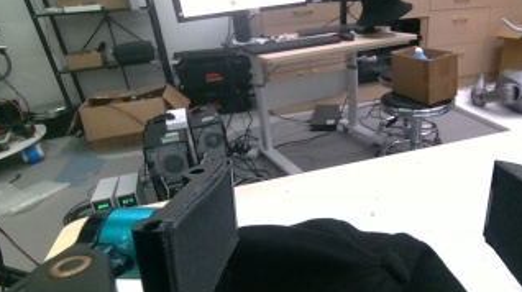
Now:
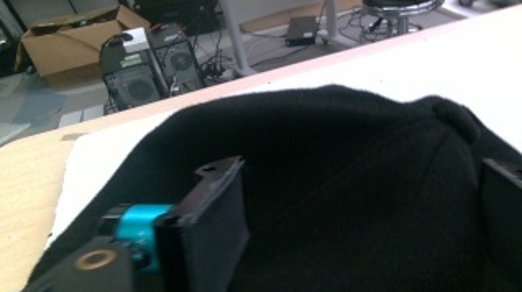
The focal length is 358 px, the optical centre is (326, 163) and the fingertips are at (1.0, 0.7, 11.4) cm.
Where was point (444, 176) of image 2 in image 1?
out of view
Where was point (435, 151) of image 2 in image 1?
[373, 291]
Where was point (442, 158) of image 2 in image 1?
out of view
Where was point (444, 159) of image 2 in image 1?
out of view
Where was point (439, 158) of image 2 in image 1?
out of view
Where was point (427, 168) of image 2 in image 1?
out of view
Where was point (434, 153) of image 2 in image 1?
out of view
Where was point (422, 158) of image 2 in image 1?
out of view
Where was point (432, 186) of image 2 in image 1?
out of view
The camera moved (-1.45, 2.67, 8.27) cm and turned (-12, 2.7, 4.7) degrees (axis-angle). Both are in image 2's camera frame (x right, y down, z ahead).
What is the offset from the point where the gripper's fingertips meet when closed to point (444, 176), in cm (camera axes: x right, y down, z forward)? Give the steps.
Same point in image 1: out of view, so can't triangulate
Estimated depth ≈ 13.3 cm
Right of the camera = (x - centre x) * depth / focal length = (444 - 326) * 13.3 / 358 = 4.4 cm
Down from the camera = (y - centre y) * depth / focal length = (176 - 163) * 13.3 / 358 = 0.5 cm
Offset = (right, down, depth) - fingertips = (4.4, 0.5, 13.3) - (1.0, 0.7, 11.4) = (3.4, -0.2, 1.9) cm
Between the fingers? no
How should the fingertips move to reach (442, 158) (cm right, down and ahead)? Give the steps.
Same point in image 1: out of view, so can't triangulate
Estimated depth ≈ 14.0 cm
Right of the camera = (x - centre x) * depth / focal length = (442 - 326) * 14.0 / 358 = 4.5 cm
Down from the camera = (y - centre y) * depth / focal length = (158 - 163) * 14.0 / 358 = -0.2 cm
Offset = (right, down, depth) - fingertips = (4.5, -0.2, 14.0) - (1.0, 0.7, 11.4) = (3.5, -0.9, 2.6) cm
Between the fingers? no
